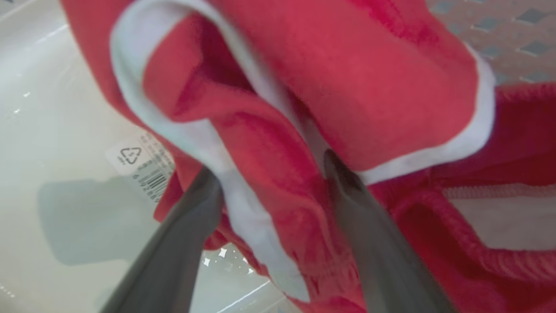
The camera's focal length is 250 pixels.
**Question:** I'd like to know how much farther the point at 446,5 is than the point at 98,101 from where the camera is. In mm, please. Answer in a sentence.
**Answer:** The depth of the point at 446,5 exceeds that of the point at 98,101 by 38 millimeters.

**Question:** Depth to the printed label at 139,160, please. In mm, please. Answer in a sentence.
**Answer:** The depth at the printed label at 139,160 is 142 millimeters.

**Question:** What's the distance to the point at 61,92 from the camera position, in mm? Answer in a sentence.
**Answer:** The point at 61,92 sits 121 millimeters from the camera.

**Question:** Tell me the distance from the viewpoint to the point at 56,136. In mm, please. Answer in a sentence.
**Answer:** The depth at the point at 56,136 is 127 millimeters.

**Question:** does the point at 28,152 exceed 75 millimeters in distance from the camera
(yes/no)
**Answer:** yes

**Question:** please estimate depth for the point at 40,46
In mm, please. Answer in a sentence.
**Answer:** From where the picture was taken, the point at 40,46 is about 111 millimeters away.

